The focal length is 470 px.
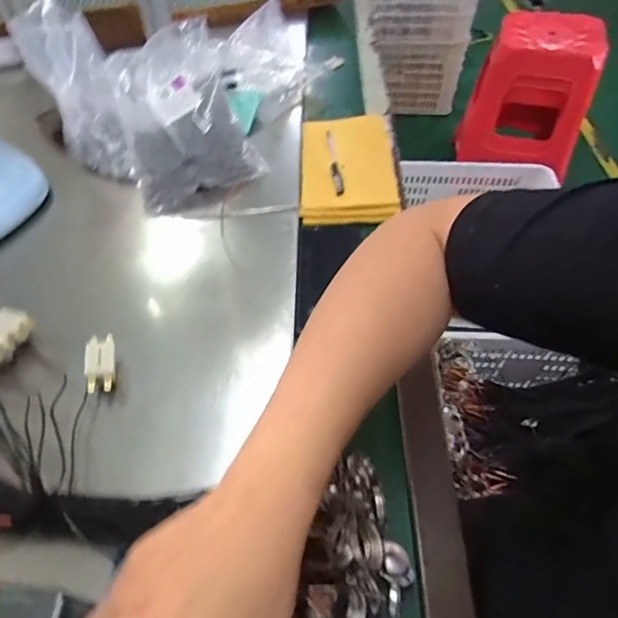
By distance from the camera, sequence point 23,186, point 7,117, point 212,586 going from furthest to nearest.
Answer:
point 7,117
point 23,186
point 212,586

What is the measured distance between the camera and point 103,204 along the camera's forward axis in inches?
26.54

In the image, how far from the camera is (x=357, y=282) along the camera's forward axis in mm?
368

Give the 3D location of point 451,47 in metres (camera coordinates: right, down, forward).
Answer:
(0.616, -1.149, 2.105)

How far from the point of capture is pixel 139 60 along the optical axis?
2.111ft

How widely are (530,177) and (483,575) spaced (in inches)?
51.09

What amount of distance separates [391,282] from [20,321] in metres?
0.380

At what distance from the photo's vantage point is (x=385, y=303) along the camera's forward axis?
343 mm

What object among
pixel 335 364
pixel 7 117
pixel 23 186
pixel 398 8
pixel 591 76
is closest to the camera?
pixel 335 364

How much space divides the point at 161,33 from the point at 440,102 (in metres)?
1.882

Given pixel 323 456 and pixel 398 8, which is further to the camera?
pixel 398 8

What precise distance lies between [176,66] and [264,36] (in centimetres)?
29.3

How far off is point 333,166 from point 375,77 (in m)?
0.304

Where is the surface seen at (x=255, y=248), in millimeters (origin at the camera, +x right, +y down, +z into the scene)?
(-87, -96, 735)

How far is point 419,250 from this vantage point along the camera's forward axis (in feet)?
1.131

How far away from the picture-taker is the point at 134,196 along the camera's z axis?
26.46 inches

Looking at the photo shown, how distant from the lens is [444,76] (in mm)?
2157

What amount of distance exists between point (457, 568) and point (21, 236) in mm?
674

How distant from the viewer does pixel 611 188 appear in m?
0.282

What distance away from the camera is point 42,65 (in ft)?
1.867

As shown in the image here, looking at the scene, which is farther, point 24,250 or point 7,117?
point 7,117

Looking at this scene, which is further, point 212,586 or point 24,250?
point 24,250

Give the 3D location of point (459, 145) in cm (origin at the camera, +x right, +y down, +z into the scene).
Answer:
(60.5, -67.1, 198.0)
